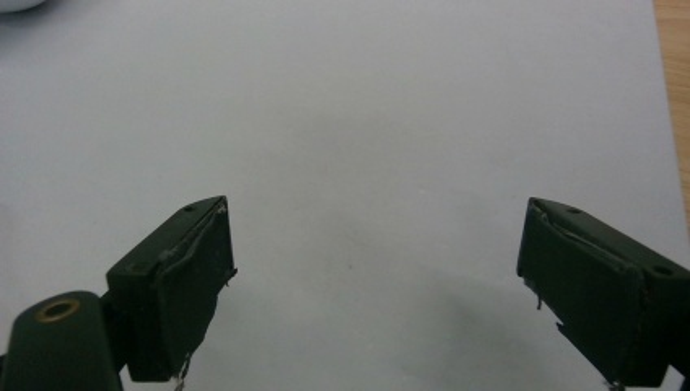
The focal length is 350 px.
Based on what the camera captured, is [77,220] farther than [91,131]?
No

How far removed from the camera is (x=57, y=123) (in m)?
0.171

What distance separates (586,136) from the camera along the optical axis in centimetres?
16.5

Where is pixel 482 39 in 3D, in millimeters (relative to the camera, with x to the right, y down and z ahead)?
(80, -90, 202)

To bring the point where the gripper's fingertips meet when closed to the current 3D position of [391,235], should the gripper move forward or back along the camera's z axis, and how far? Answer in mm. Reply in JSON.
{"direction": "forward", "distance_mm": 27}

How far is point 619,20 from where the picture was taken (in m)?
0.212

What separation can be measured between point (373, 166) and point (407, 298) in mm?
59

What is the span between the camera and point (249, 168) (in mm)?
156

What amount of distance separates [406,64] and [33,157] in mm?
186

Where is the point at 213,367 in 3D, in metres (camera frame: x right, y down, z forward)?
(-0.043, 0.056, 0.115)

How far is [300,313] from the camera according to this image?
0.124 metres

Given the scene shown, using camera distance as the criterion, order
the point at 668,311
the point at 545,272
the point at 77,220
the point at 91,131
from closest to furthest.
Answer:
1. the point at 668,311
2. the point at 545,272
3. the point at 77,220
4. the point at 91,131

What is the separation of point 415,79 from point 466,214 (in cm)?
8.1

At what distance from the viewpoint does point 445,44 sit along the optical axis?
200 millimetres

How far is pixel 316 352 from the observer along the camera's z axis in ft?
0.386

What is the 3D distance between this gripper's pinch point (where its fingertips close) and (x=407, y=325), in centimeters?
4.0

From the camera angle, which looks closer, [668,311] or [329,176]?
[668,311]

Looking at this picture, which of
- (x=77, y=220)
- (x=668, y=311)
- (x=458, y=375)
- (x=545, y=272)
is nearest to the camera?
(x=668, y=311)

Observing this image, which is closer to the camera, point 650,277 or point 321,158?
point 650,277

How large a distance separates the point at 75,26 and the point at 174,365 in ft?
0.774

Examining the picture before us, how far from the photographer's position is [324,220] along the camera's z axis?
0.143 metres

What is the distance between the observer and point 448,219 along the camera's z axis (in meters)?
0.143

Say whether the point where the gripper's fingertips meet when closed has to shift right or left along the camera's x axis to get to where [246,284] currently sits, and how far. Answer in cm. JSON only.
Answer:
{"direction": "left", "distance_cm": 4.5}

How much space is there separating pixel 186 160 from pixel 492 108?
14.8 cm

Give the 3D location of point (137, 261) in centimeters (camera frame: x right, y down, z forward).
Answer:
(-3.9, 1.2, 6.6)

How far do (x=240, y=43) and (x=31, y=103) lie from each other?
110mm

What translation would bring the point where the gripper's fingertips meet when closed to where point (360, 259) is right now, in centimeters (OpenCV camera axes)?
(-0.3, 1.6, 2.2)
